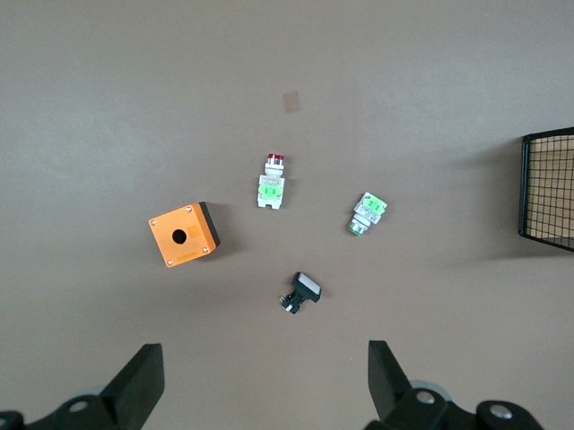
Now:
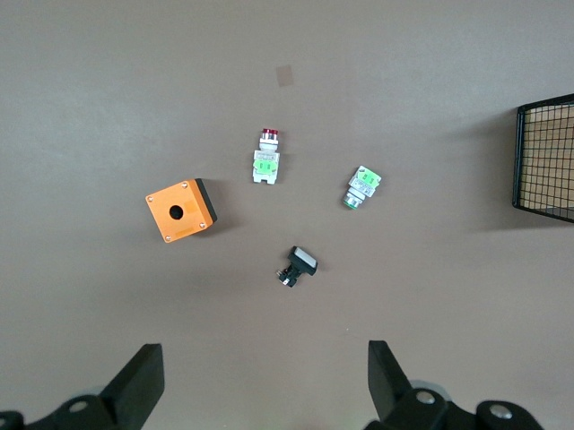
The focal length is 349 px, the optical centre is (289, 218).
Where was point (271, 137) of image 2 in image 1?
[276, 162]
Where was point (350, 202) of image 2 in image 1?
[355, 228]
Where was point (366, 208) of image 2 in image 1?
[371, 234]
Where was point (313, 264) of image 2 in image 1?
[317, 291]
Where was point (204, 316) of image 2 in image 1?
[203, 342]
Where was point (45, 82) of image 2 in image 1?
[52, 104]
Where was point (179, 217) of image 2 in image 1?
[182, 241]
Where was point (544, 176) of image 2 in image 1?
[550, 206]
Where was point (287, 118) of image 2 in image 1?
[293, 144]
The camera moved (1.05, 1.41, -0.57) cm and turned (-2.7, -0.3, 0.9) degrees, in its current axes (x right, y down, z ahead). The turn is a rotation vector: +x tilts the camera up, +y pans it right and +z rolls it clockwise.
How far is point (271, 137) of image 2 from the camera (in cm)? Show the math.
Same point in image 1: (276, 162)
Lens distortion: small
With the camera's turn undone = (276, 162) rotated by (2.7, 0.3, -0.9) degrees = (277, 145)
Parallax in y = 145 - 137 = 8 px, too small to triangulate
Depth ≈ 52.7 cm
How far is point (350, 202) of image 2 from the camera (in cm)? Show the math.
Same point in image 1: (355, 228)
Lens distortion: small
With the camera's turn undone = (355, 228) rotated by (2.7, 0.3, -0.9) degrees = (357, 210)
Parallax in y = 210 - 202 = 8 px, too small to triangulate
Depth ≈ 54.3 cm
